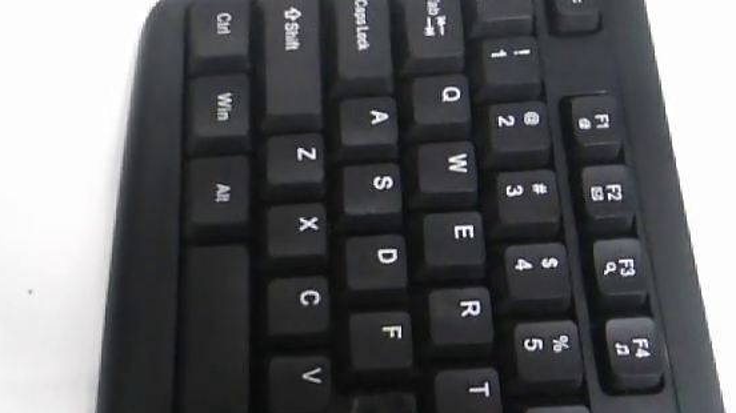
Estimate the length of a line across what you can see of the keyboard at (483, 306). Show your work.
True span ≈ 14.4 cm
Edge pixels: (109, 283), (704, 321)
Span in the image = √((704 - 109)² + (321 - 283)²) = 596 px
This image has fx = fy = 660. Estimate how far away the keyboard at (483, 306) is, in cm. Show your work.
Distance = focal length × true span / span in the image = 660 × 14.4 / 596 = 15.9 cm
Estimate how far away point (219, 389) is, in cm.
15.2
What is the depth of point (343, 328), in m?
0.155
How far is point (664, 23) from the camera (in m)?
0.197
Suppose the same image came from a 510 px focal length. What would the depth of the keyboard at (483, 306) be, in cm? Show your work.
Distance = focal length × true span / span in the image = 510 × 14.4 / 596 = 12.3 cm
